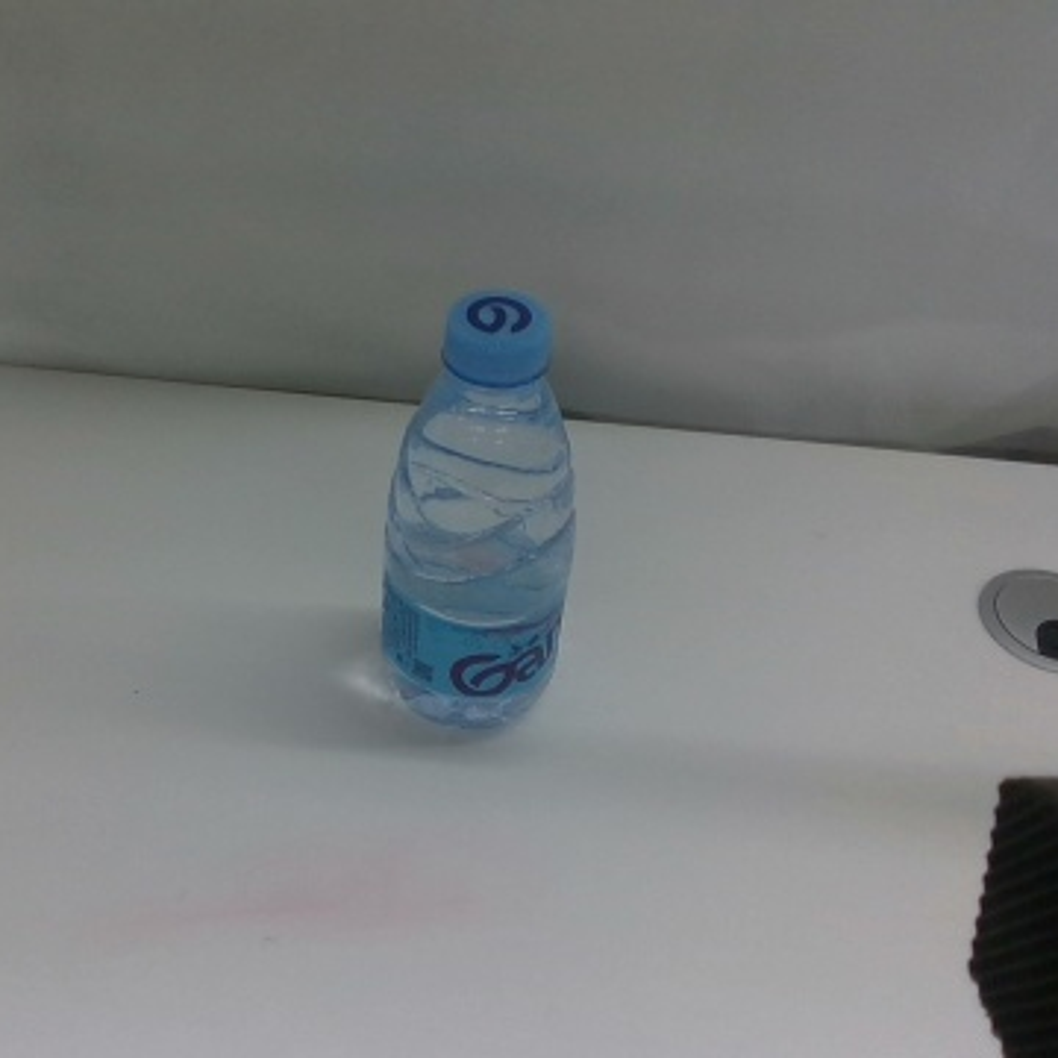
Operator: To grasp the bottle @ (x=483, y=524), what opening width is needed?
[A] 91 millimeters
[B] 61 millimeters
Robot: [B] 61 millimeters
